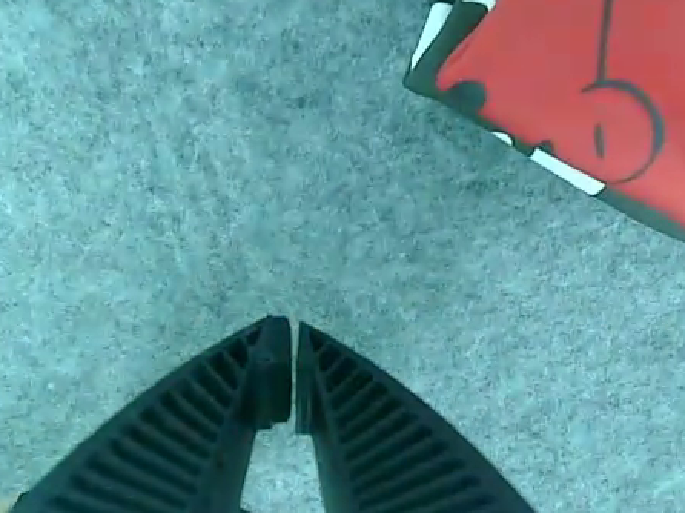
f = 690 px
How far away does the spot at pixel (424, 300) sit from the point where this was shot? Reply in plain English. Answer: The camera is 23.6 centimetres from the spot at pixel (424, 300).
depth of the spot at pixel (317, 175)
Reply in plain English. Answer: Around 21.8 centimetres.
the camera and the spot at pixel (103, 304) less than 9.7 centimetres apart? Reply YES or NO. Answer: NO
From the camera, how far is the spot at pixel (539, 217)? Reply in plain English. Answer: 22.7 centimetres.
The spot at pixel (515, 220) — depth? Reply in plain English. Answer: Around 22.7 centimetres.
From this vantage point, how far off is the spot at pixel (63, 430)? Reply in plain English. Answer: That's 26.0 centimetres.
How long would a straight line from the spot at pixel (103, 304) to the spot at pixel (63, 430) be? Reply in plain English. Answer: It's about 5.7 centimetres.
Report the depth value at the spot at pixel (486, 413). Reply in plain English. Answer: 25.5 centimetres, roughly.
